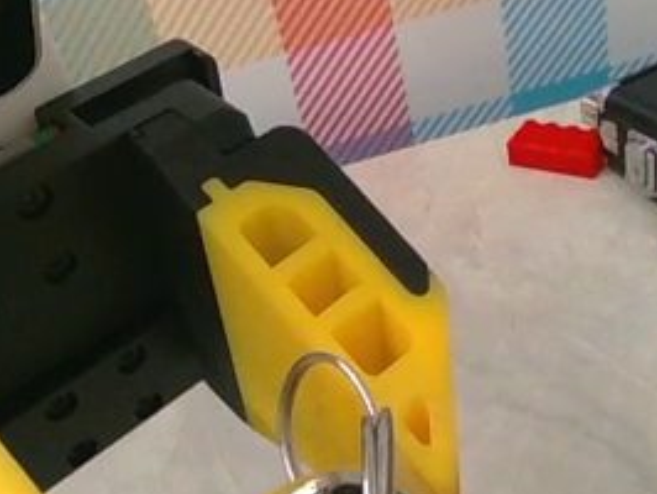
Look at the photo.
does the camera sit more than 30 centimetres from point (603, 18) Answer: yes
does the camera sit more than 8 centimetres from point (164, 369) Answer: yes
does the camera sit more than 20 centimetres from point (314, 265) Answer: no
